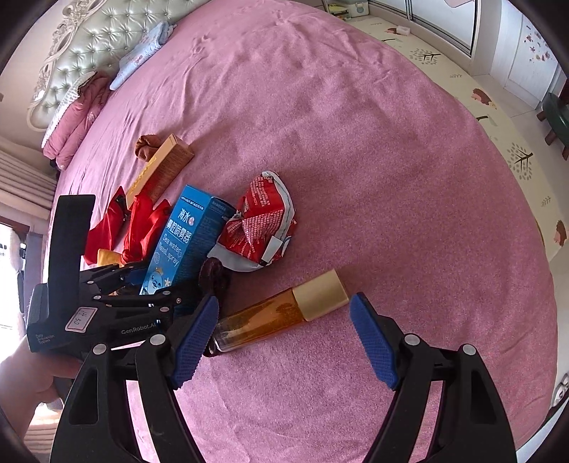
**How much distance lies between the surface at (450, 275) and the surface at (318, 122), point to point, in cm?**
It's about 20.2 centimeters.

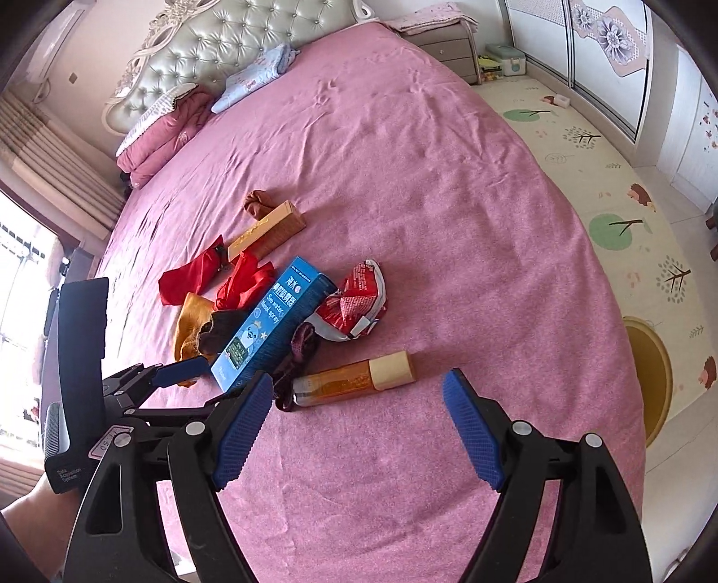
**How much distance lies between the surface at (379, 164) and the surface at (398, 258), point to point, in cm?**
It's about 17.9 centimeters.

